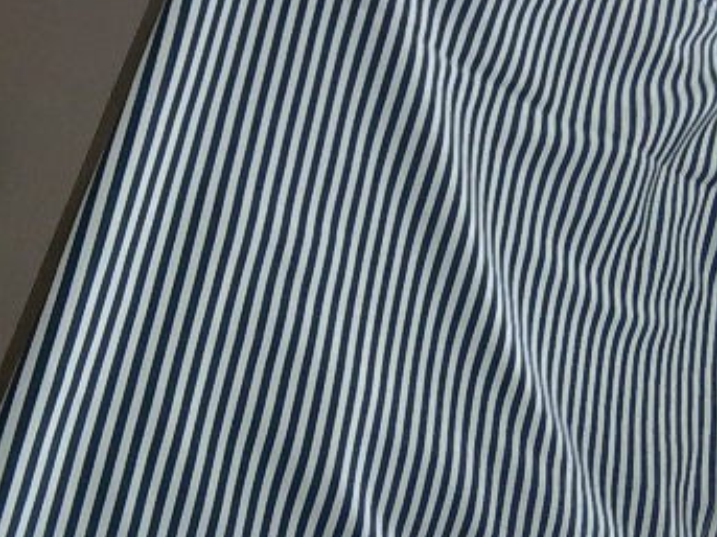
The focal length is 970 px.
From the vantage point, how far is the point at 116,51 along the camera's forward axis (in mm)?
299

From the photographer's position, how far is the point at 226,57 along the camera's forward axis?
314 millimetres

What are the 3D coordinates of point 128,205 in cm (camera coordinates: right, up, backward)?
(-7.1, 1.9, -29.7)

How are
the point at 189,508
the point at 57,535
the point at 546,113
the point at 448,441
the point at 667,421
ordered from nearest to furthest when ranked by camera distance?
the point at 57,535
the point at 189,508
the point at 448,441
the point at 546,113
the point at 667,421

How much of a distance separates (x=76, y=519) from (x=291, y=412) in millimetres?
74

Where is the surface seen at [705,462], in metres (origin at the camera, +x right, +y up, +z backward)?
(0.142, -0.079, -0.418)

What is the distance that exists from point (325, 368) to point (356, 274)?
35 mm

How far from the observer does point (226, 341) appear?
31.1cm

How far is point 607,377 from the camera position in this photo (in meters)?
0.40

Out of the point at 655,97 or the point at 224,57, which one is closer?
the point at 224,57

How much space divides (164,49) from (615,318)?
211 mm

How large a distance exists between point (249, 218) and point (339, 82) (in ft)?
0.20

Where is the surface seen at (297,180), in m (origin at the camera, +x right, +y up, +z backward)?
(-0.020, 0.030, -0.325)

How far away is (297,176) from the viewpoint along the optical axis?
12.81 inches

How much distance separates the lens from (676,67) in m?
0.42

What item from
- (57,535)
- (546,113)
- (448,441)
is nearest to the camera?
(57,535)

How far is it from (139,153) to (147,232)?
0.03 m

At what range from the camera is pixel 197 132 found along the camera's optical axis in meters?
0.31

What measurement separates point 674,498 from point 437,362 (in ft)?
0.41

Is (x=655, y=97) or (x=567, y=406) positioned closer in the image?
(x=567, y=406)

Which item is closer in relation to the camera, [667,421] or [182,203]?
[182,203]

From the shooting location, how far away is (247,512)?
312mm

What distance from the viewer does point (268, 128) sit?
1.051ft
